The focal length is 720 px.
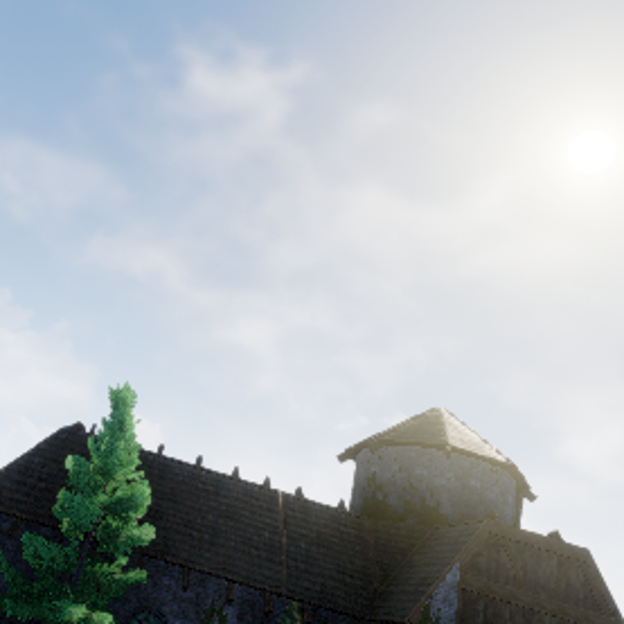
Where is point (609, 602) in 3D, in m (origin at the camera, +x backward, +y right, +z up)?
(-21.87, 7.69, -7.83)

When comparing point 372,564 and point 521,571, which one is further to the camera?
point 372,564

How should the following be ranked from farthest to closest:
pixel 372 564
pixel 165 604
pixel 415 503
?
pixel 415 503
pixel 372 564
pixel 165 604

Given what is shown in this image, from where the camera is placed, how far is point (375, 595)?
22.5 m

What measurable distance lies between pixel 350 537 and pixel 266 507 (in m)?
2.82

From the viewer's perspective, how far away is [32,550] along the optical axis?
16379 millimetres

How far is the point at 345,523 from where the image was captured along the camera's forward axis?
24.4m

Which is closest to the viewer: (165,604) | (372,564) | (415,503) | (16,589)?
(16,589)

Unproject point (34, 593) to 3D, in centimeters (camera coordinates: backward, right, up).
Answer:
(-1658, -669, -678)

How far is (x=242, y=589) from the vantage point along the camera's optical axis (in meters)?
21.0

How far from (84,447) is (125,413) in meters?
4.02

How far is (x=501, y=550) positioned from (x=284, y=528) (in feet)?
20.3

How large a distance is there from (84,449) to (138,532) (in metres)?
5.63

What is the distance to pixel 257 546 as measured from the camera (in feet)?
72.3

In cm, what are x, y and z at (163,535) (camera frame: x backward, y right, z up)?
(-2076, -443, -649)

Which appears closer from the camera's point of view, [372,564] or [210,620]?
[210,620]

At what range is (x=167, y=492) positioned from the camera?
22073mm

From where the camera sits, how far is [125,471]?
61.6 ft

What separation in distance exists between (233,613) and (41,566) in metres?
5.93

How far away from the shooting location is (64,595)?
16.6 m

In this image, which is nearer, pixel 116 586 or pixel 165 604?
pixel 116 586

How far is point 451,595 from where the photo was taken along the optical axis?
2025 centimetres

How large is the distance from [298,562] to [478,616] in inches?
199
